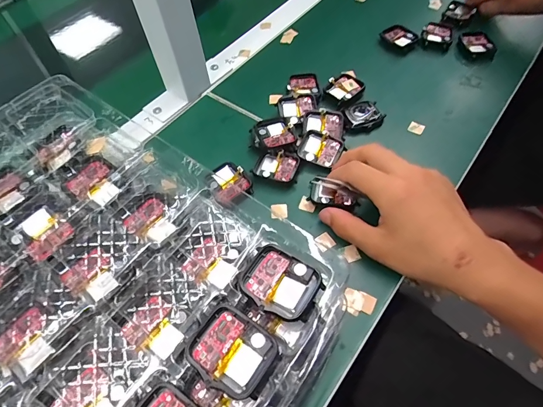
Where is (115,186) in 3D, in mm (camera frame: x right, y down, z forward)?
(-117, -12, 268)

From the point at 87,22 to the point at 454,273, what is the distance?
0.718 metres

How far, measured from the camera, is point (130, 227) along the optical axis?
0.812 feet

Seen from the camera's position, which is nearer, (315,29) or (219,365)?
(219,365)

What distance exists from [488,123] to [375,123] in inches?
4.94

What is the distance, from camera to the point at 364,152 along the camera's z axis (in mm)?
312

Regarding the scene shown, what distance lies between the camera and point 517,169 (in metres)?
0.707

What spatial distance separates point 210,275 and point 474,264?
195 millimetres

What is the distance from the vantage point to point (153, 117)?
0.418 meters

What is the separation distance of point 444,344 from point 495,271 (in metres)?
0.123

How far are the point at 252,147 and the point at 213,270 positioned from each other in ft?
0.587

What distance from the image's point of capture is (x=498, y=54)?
0.437 m

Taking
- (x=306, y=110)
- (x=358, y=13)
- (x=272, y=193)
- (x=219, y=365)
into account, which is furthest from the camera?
(x=358, y=13)

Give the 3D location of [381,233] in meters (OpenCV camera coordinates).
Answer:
(0.088, 0.024, 0.285)

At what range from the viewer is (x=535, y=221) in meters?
0.839

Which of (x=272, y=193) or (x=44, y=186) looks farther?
(x=272, y=193)

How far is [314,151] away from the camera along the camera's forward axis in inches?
14.54

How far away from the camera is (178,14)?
0.358m

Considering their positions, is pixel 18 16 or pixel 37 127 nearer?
pixel 37 127

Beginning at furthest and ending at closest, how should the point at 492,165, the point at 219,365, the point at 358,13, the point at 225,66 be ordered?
the point at 492,165, the point at 358,13, the point at 225,66, the point at 219,365

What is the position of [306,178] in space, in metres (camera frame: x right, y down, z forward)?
(0.035, -0.025, 0.356)

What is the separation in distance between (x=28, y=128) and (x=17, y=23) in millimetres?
497

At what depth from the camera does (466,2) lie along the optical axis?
491 mm
